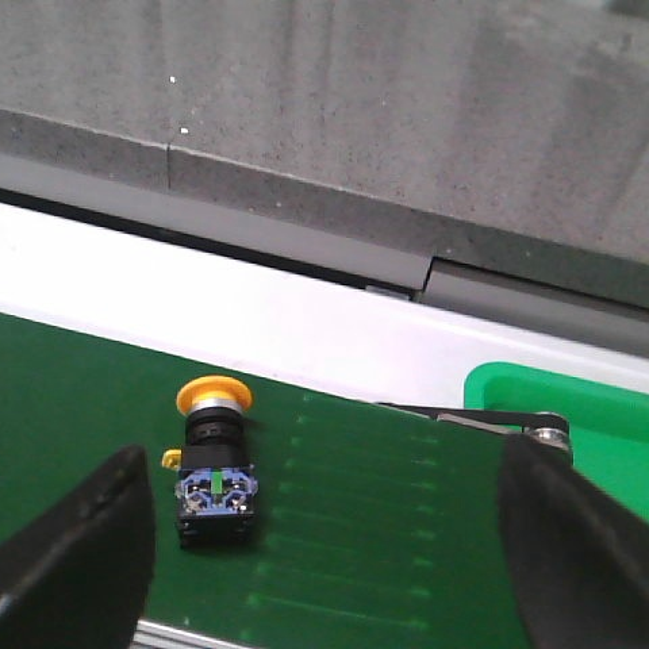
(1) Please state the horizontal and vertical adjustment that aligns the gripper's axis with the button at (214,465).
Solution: 52mm to the left; 100mm down
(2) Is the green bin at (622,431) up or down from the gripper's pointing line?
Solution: down
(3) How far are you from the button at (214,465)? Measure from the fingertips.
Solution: 193mm
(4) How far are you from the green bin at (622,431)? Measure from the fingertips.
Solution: 427mm
